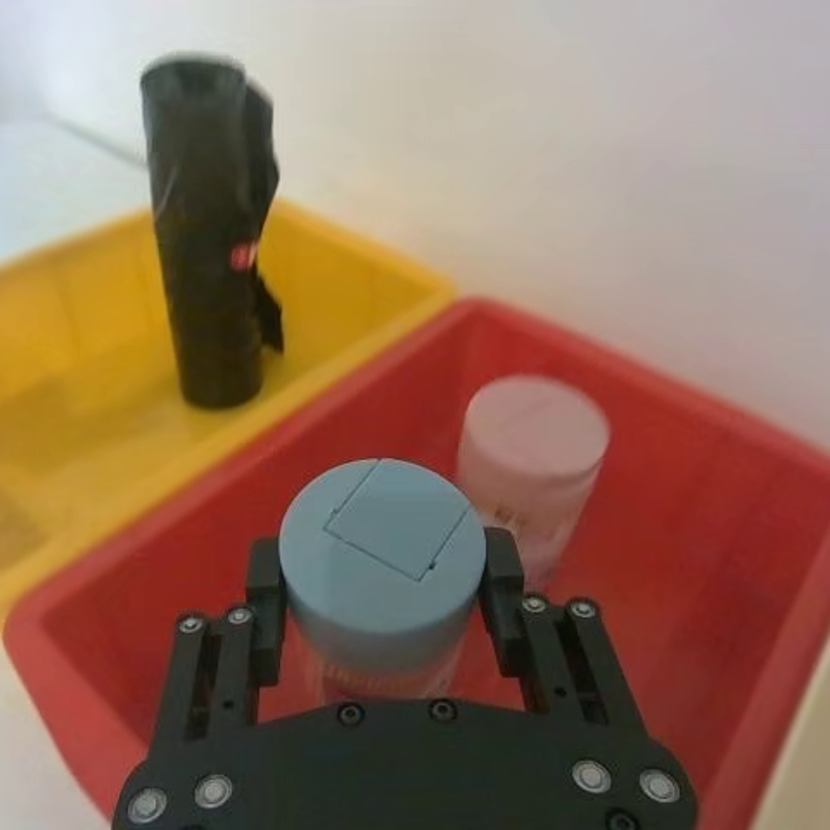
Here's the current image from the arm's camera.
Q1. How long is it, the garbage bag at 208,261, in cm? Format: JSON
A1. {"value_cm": 16.2}

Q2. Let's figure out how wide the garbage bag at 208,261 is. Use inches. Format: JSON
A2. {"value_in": 1.8}

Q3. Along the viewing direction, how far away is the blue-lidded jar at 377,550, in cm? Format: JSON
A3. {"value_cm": 16.0}

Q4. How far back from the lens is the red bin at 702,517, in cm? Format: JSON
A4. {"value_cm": 28.3}

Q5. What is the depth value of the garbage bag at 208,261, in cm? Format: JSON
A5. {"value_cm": 29.6}

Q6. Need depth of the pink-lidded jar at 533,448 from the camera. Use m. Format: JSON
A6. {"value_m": 0.228}

